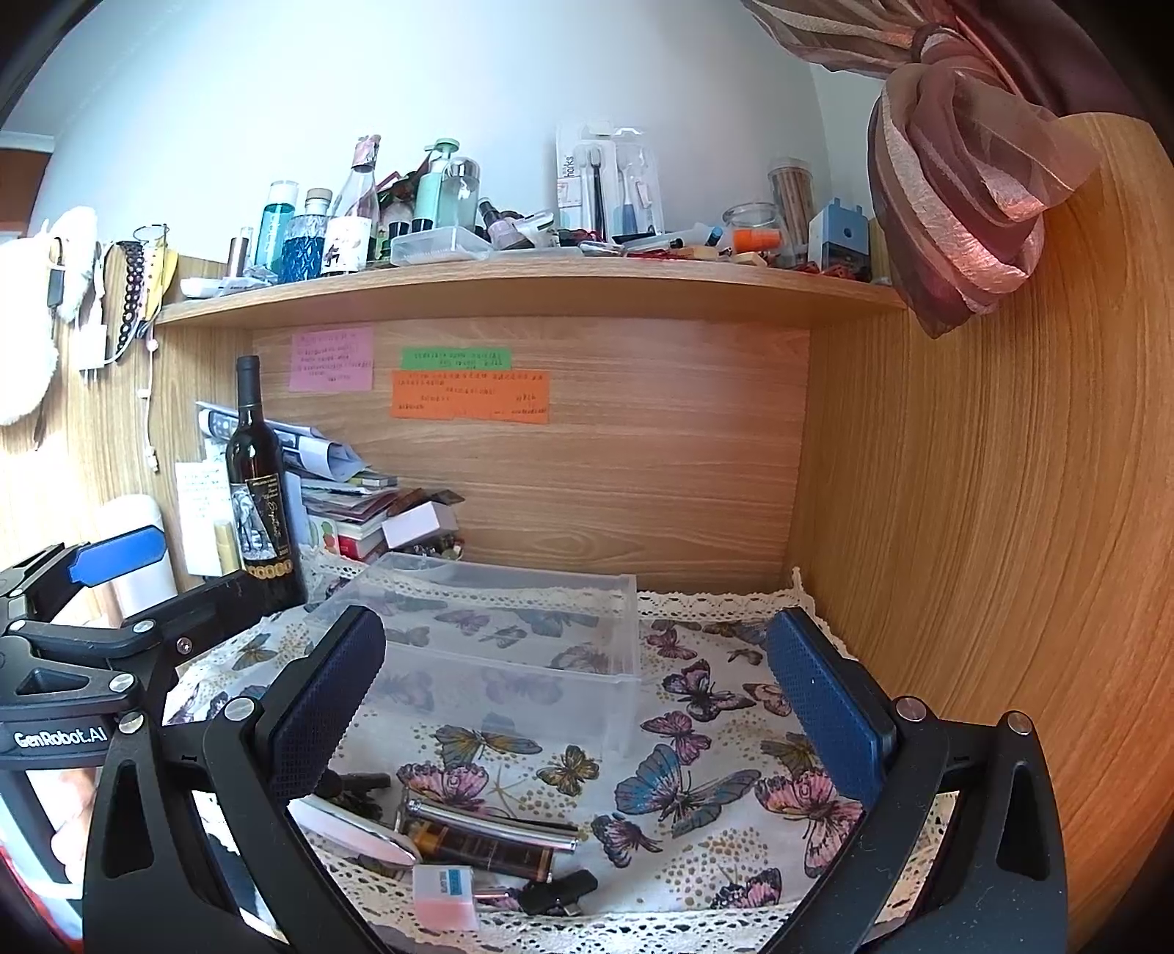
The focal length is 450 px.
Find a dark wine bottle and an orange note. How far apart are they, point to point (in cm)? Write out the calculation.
Dark wine bottle: pixel (254, 452), depth ≈ 38.4 cm
Orange note: pixel (425, 395), depth ≈ 54.0 cm
Offset across the image ≈ 16.5 cm
Depth offset = 54.0 - 38.4 = 15.6 cm
Straight-line distance = √(offset across the image² + depth offset²) = √(16.5² + 15.6²) = 22.7 cm
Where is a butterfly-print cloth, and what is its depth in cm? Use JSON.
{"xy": [723, 809], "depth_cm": 20.9}
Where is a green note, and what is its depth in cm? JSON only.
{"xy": [417, 359], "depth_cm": 52.8}
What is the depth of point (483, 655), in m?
0.40
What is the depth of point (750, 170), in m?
0.44
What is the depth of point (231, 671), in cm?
29.9
